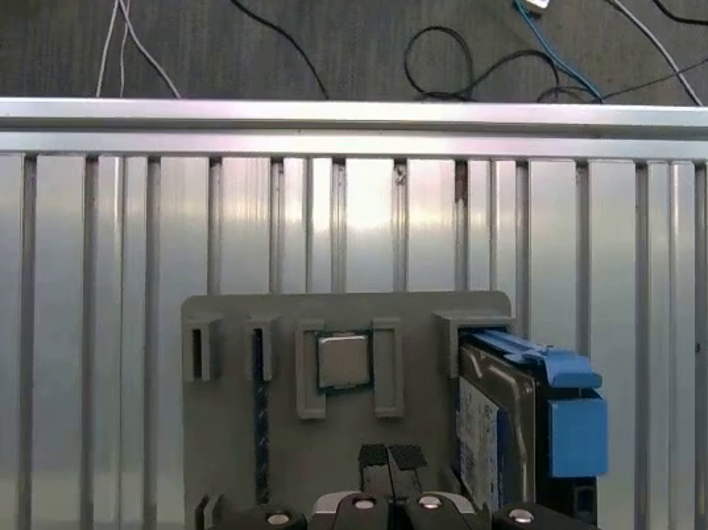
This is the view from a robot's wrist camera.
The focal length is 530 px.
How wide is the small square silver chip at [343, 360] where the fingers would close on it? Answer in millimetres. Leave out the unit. 31
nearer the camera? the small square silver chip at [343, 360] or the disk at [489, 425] disk
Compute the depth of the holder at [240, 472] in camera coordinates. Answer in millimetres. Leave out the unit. 325
